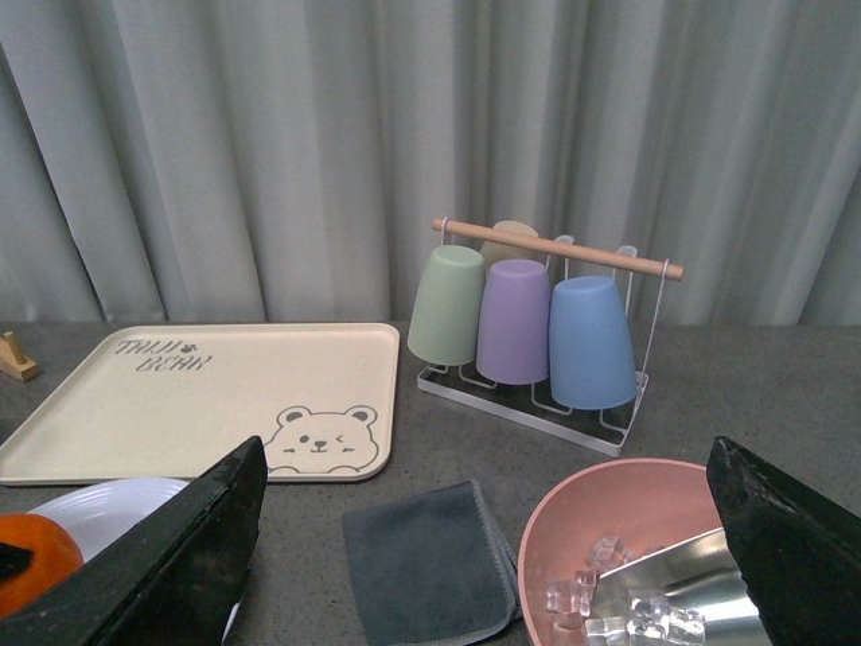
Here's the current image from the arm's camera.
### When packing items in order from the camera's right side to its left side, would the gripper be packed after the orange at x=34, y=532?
no

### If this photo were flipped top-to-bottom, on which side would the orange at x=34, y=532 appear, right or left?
left

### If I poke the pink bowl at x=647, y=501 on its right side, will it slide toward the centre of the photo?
yes

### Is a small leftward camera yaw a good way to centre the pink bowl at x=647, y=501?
no

